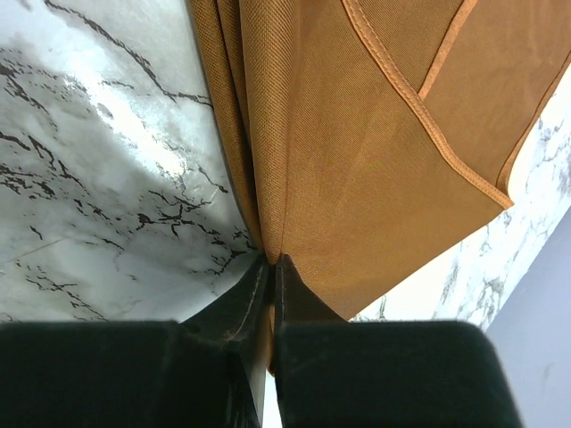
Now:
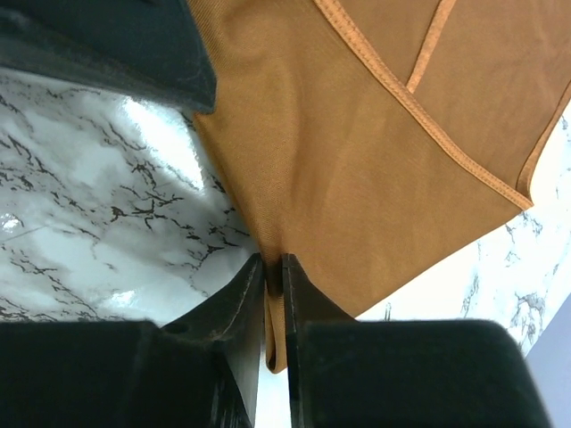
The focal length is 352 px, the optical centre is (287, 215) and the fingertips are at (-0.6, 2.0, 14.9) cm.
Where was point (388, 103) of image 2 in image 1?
[400, 109]
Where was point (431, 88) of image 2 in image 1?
[438, 94]
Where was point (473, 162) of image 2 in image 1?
[463, 165]
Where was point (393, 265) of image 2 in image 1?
[389, 265]
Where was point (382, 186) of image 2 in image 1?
[385, 191]
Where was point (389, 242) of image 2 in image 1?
[387, 243]
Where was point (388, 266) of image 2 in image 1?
[385, 266]
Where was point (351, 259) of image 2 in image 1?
[352, 261]
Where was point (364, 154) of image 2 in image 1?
[373, 159]
